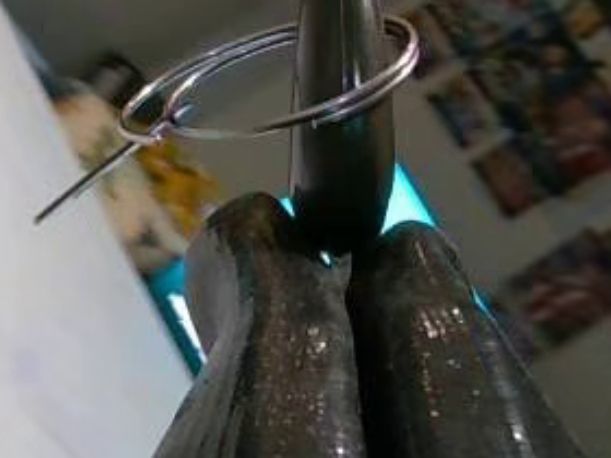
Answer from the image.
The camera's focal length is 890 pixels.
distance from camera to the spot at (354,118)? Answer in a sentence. The spot at (354,118) is at a depth of 3.5 in.
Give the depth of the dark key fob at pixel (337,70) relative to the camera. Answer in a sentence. Seen from the camera, the dark key fob at pixel (337,70) lies at a depth of 3.5 in.
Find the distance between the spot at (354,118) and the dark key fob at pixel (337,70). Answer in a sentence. The spot at (354,118) and the dark key fob at pixel (337,70) are 0.2 in apart.
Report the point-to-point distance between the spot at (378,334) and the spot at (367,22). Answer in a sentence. The spot at (378,334) and the spot at (367,22) sit about 1.4 in from each other.
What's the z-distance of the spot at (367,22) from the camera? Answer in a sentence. Measured from the camera, the spot at (367,22) is 3.6 in away.
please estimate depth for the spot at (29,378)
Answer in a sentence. Relative to the camera, the spot at (29,378) sits at a depth of 17.4 in.
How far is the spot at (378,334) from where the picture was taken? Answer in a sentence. The depth at the spot at (378,334) is 3.0 in.
